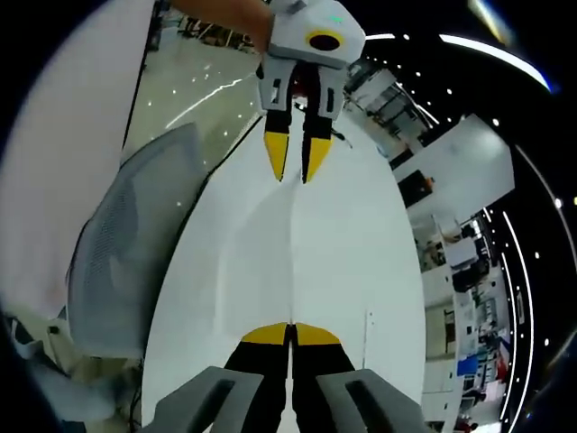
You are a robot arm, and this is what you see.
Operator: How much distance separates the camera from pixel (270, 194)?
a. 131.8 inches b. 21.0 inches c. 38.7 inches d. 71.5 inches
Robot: b. 21.0 inches
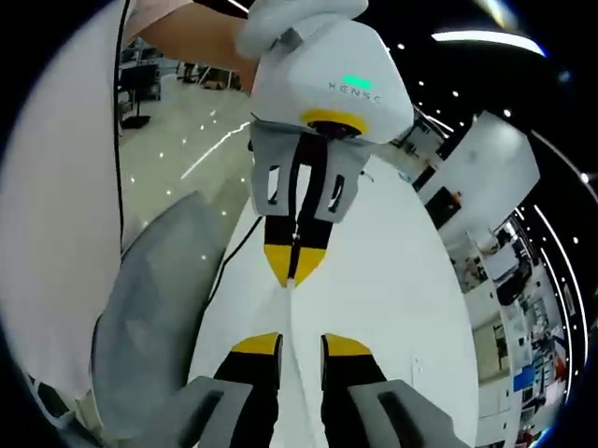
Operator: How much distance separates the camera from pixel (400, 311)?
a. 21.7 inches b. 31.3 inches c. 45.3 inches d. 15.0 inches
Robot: a. 21.7 inches
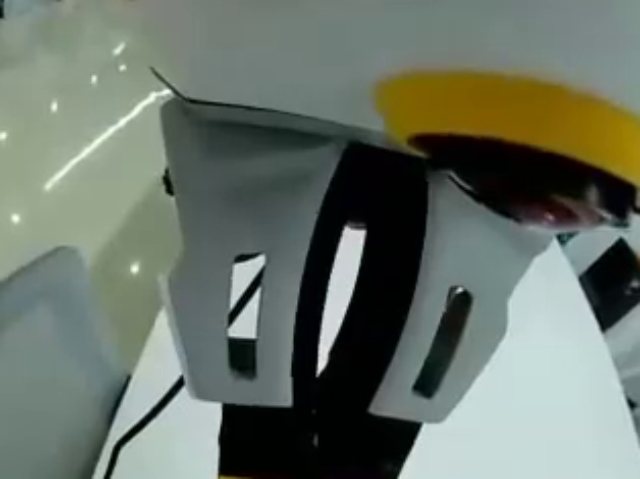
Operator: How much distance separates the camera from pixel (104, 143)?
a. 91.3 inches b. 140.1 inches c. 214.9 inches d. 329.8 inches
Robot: a. 91.3 inches
